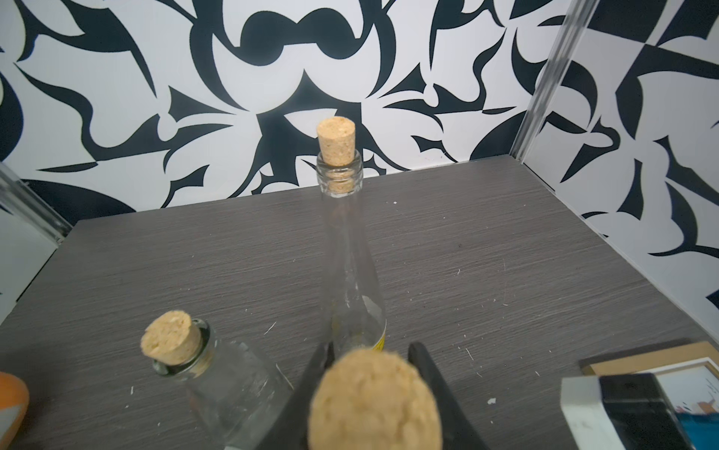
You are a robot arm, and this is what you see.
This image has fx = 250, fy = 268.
Query: Determine the physical width of the round cork at (170,342).
Result: It measures about 2.7 cm.
Query: Estimate the camera's range to the round cork at (170,342).
Result: I'd estimate 12.9 cm.
Query: Can you estimate how far the round cork at (170,342) is from the tall corked bottle at (353,302)?
Result: They're about 13.3 cm apart.
